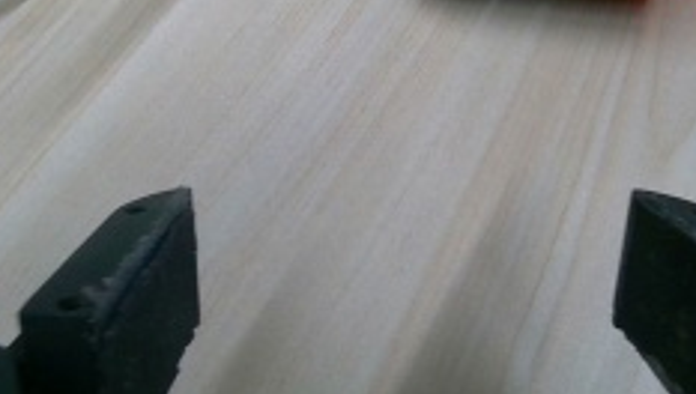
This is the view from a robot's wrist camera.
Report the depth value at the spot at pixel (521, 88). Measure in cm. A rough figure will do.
15
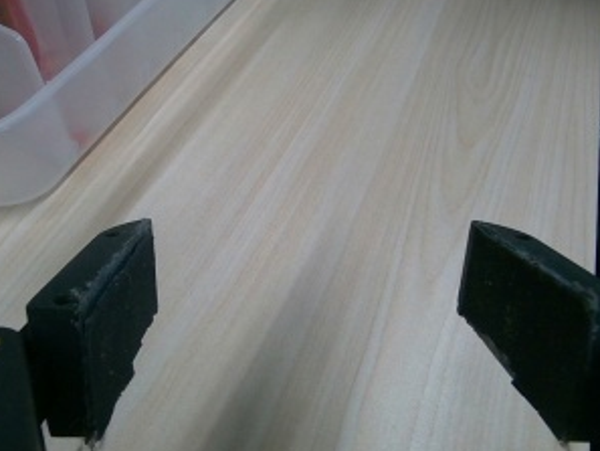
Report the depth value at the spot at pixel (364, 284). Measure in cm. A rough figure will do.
18
